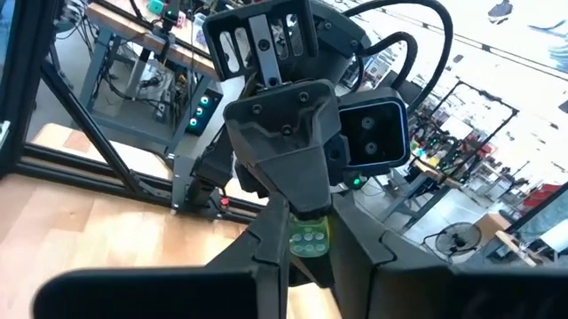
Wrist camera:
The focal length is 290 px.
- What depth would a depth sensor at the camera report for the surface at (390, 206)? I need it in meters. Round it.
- 3.6 m, roughly.
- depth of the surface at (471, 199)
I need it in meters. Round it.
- It's 3.9 m away.
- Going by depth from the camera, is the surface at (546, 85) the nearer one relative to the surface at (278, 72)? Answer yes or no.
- No
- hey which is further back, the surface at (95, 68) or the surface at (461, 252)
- I'd go with the surface at (461, 252).
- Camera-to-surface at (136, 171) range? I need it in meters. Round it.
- Roughly 0.7 m from the viewpoint.
